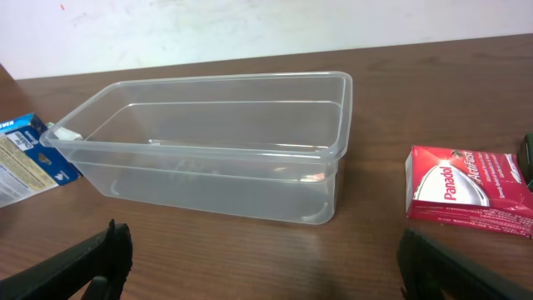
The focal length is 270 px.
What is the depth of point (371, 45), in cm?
52.6
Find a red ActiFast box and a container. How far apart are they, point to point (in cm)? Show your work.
Red ActiFast box: pixel (469, 192), depth: about 21.7 cm
Container: pixel (187, 157), depth: about 21.9 cm
Offset in the image plane: about 23.0 cm
Depth offset = 21.9 - 21.7 = 0.2 cm
Straight-line distance = sqrt(offset in the image plane^2 + depth offset^2) = sqrt(23.0^2 + 0.2^2) = 23.0 cm
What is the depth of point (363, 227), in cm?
24.5
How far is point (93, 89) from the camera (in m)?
0.641
